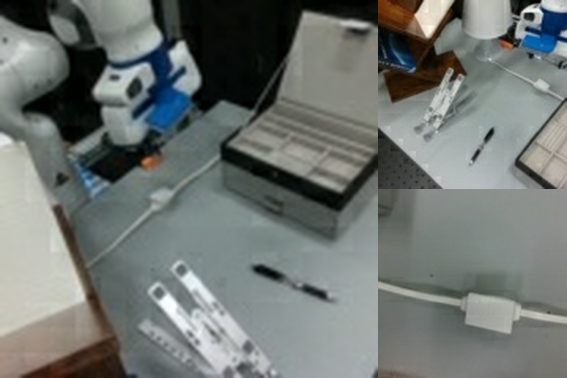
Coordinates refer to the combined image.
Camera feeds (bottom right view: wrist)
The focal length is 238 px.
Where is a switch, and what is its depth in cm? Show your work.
Position in the image: (490, 312)
Opposite edges: (461, 305), (519, 319)
Size in pixels = √((519 - 461)² + (319 - 305)²) = 60 px
Physical size ≈ 5.8 cm
Distance from the camera = focal length × physical size / size in pixels = 238 × 5.8 / 60 = 23.0 cm
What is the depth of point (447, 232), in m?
0.232
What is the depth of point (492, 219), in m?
0.227
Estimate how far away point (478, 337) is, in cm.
25.3
